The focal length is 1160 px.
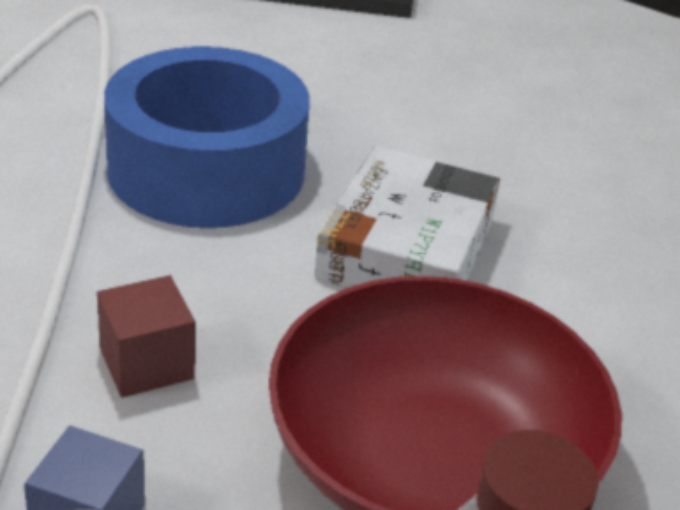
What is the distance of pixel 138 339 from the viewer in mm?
484

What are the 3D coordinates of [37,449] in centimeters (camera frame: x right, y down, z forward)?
(-12.1, 7.8, 47.4)

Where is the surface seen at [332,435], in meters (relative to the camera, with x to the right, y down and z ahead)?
(-0.003, 0.074, 0.484)

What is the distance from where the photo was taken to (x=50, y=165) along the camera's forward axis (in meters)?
0.632

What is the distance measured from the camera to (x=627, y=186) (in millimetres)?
661

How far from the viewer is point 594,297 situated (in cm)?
57.9

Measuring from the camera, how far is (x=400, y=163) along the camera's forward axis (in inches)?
23.96

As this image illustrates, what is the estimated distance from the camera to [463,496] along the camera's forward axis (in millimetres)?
466

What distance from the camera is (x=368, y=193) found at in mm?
584

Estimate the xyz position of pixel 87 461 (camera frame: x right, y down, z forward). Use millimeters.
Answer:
(-92, 75, 430)

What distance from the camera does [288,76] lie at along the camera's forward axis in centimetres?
63.3

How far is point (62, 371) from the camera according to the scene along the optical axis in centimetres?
50.9

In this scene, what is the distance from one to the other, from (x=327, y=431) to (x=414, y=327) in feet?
0.225

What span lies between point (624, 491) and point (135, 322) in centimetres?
21.4
